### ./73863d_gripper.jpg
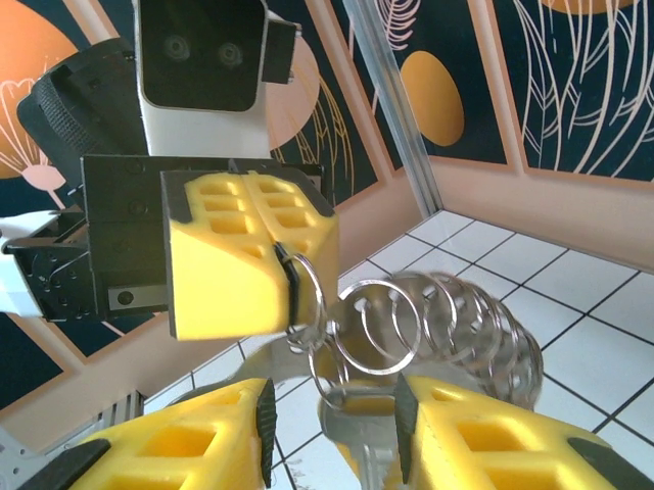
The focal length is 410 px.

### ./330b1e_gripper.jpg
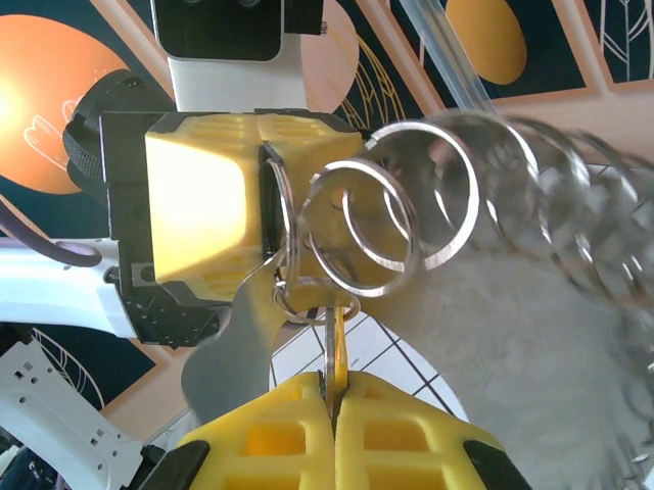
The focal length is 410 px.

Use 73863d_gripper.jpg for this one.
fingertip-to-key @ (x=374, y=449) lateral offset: 1.0 cm to the right
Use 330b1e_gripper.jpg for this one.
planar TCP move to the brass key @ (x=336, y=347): 0.0 cm to the left / 1.6 cm up
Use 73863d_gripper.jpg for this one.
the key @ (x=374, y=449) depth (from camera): 10.0 cm
